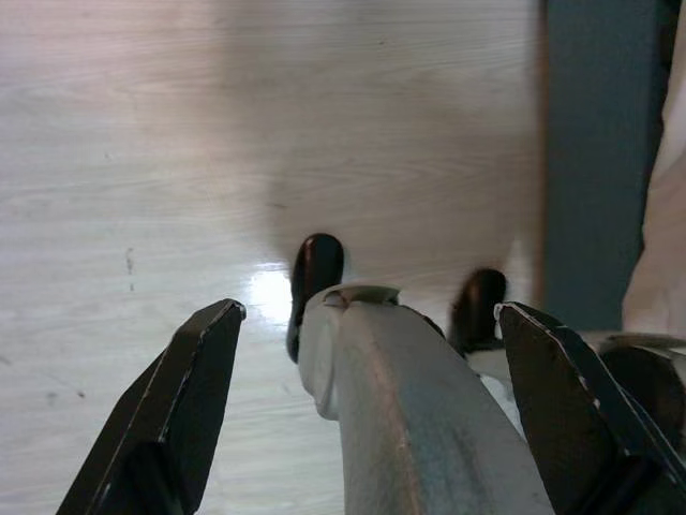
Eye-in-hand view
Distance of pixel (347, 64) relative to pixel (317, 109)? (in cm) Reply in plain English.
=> distance from pixel (317, 109) to pixel (347, 64) is roughly 7.3 centimeters
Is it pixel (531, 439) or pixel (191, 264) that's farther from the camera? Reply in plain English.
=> Between pixel (531, 439) and pixel (191, 264), the more distant from the lens is pixel (191, 264).
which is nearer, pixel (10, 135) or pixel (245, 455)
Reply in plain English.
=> Pixel (10, 135) and pixel (245, 455) differ in depth, and the closer of them is pixel (10, 135).
